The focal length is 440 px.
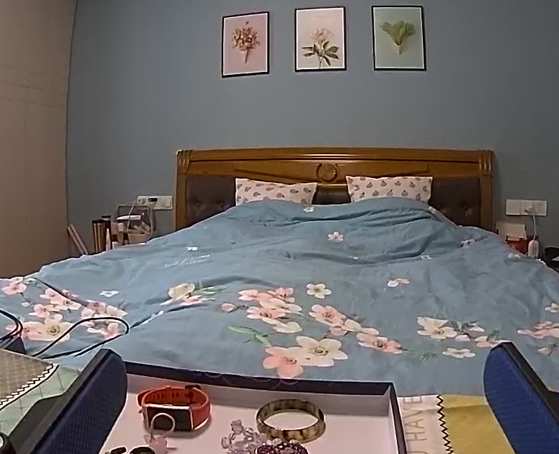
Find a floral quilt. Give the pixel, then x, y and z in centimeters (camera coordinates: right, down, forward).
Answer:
[300, 294], at (4.8, 15.4, 100.4)

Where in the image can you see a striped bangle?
[289,420]

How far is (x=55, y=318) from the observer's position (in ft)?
3.096

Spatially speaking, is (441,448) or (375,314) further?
(375,314)

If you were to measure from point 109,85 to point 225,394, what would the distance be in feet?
9.242

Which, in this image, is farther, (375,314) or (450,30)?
(450,30)

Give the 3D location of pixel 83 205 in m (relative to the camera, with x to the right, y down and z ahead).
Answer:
(-1.369, -0.149, 2.885)

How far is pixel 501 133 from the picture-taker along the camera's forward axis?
7.252 ft

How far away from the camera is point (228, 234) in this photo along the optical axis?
1855 millimetres

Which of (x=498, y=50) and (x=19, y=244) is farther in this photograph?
(x=19, y=244)

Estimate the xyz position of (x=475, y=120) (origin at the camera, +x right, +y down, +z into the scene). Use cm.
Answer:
(108.3, -59.4, 223.7)

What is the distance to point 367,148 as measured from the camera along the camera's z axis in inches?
92.64

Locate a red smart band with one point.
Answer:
(174, 403)

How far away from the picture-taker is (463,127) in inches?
88.94

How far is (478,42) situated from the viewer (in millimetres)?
2178

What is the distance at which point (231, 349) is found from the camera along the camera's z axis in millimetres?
668

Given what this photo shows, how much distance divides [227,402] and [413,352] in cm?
42.3

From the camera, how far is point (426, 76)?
2277 mm

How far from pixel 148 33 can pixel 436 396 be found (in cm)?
286.8

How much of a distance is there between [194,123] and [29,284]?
1.721 m
